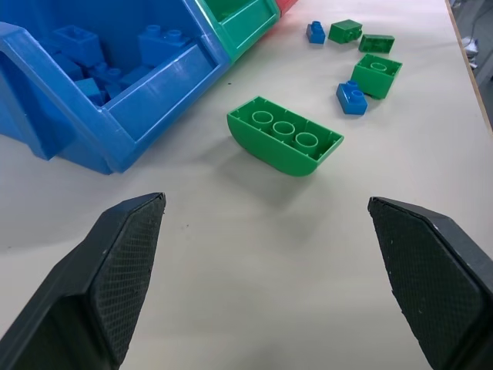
The blue block seen at (351, 99) is approximately 1.8 centimeters in width.
As far as I can tell, the blue brick seen at (158, 45) is 20.1 centimeters from the camera.
